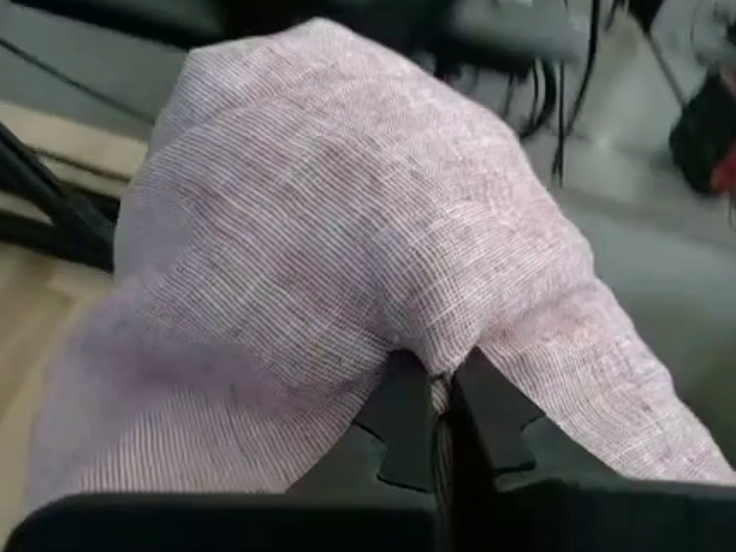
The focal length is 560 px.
Q: Depth reading at the surface at (50, 134)? [centimetres]
A: 57.0 centimeters.
Q: Under 7 centimeters from the camera, the surface at (102, 413)? Return a boolean.
A: False
Q: nearer the camera? the surface at (143, 207) or the surface at (613, 160)
A: The surface at (143, 207).
Q: Given 100 centimeters, is the surface at (721, 90) nearer the camera than that? Return a boolean.
A: False
Q: Along the viewing direction, how far away is the surface at (611, 339)? [centimetres]
A: 11.7 centimeters.
